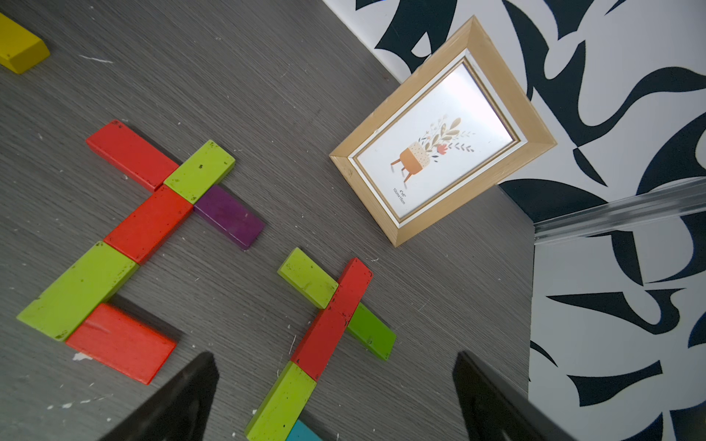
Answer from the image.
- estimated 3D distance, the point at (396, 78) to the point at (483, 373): 0.487 meters
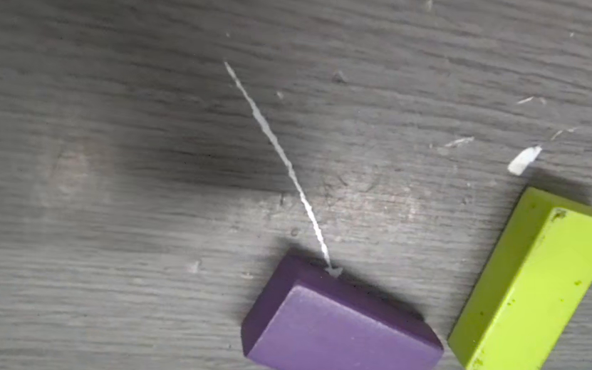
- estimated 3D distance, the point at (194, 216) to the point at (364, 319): 0.058 meters
